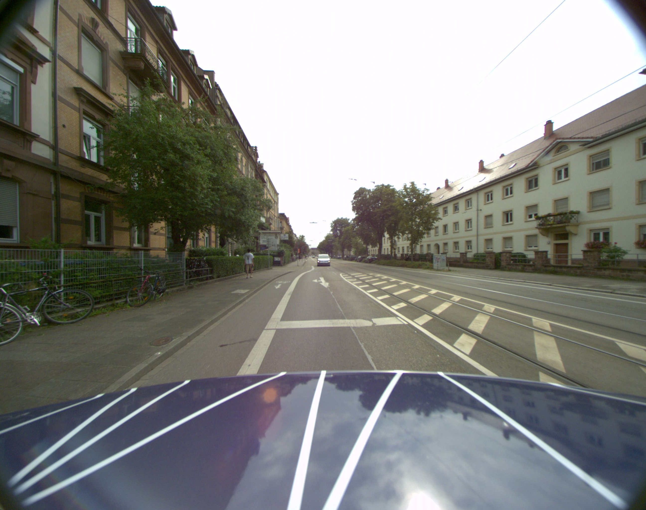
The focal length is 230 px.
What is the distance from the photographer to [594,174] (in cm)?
1789

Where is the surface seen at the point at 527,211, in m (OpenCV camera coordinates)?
(21.04, -4.82, 23.50)

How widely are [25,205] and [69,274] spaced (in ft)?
17.6

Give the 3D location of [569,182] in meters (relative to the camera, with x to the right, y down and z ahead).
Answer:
(21.19, -6.53, 19.64)

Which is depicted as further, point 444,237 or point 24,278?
point 444,237

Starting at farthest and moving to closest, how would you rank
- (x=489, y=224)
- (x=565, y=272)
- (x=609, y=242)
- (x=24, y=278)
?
(x=489, y=224), (x=609, y=242), (x=565, y=272), (x=24, y=278)

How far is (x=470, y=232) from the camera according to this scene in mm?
31694

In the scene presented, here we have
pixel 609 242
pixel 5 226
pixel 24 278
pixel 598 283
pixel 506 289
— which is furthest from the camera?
pixel 609 242

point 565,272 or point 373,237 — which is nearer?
point 565,272

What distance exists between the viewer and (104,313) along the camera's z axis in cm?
556

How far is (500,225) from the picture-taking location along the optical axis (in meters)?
26.7

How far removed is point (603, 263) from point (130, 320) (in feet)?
83.6

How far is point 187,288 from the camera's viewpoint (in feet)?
29.9

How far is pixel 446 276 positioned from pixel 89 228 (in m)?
22.2

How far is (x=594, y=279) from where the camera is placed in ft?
42.8

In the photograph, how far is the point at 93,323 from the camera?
5.13 metres

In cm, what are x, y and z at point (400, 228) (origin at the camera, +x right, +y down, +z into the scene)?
(1080, -415, 3220)

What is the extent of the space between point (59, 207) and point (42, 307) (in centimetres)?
717

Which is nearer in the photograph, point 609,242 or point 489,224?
point 609,242

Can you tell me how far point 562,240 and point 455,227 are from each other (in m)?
14.7

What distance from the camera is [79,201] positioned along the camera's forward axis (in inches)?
374

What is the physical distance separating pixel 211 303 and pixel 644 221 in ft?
87.4

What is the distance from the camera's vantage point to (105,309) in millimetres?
5630
